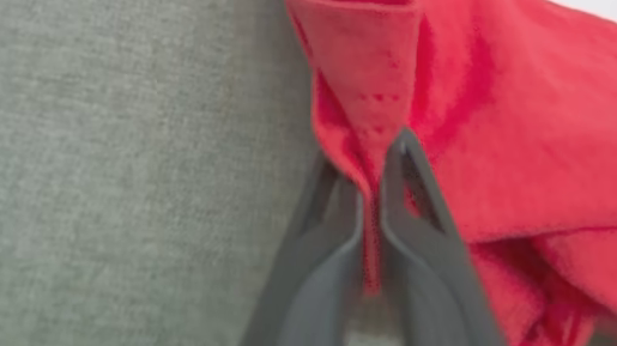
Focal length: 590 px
Q1. From the camera, how far is the point at [217, 52]?
A: 29 cm
B: 54 cm
C: 8 cm
D: 15 cm
A1. D

Q2. From the camera, how far is the point at [6, 248]?
A: 18 cm
B: 12 cm
C: 6 cm
D: 9 cm
A2. B

Q3. From the camera, how far is the point at [68, 90]?
A: 14 cm
B: 10 cm
C: 20 cm
A3. A

Q4. From the camera, how far is the point at [156, 220]?
A: 8 cm
B: 13 cm
A4. B

Q5. From the camera, how far is the point at [213, 339]?
A: 13 cm
B: 21 cm
A5. A

